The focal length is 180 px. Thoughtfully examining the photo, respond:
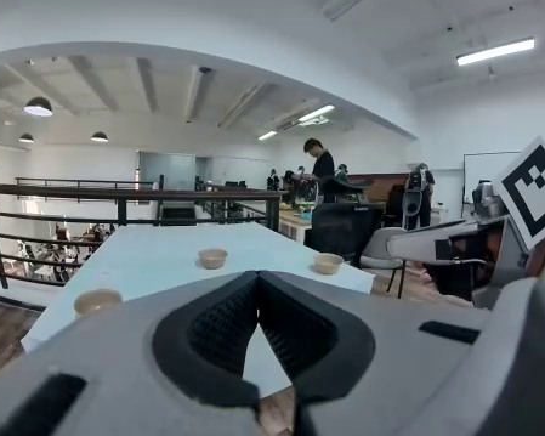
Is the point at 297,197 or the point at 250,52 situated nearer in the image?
the point at 250,52

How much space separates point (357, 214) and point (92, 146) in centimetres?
677.5

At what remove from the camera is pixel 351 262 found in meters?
1.169

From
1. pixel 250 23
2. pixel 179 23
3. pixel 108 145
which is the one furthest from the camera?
pixel 108 145

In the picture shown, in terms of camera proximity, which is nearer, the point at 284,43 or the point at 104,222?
the point at 104,222

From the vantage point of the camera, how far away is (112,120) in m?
3.857

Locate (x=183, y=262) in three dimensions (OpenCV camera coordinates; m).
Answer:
(-0.345, 0.188, 0.684)

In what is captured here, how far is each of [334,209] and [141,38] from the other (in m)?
1.872

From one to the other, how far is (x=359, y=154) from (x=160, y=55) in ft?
16.308

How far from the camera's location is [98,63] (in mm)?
2071

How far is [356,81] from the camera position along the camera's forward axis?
6.481 ft

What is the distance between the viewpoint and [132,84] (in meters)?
3.129

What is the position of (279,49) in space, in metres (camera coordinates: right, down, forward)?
(0.114, -1.669, 1.362)

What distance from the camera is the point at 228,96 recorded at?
4425 mm

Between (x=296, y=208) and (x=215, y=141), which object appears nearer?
(x=296, y=208)

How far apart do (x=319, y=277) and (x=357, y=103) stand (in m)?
2.334

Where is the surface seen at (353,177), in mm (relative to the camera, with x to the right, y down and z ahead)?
(2299, -1061, 4885)

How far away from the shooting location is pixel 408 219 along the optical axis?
10.165 feet

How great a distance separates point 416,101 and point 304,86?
11.505ft

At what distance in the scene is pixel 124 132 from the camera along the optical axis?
162.74 inches

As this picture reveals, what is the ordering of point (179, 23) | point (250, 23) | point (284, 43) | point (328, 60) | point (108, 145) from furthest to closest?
1. point (108, 145)
2. point (328, 60)
3. point (284, 43)
4. point (250, 23)
5. point (179, 23)

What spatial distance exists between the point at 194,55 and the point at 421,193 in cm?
375.3

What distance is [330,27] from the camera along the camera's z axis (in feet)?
5.285
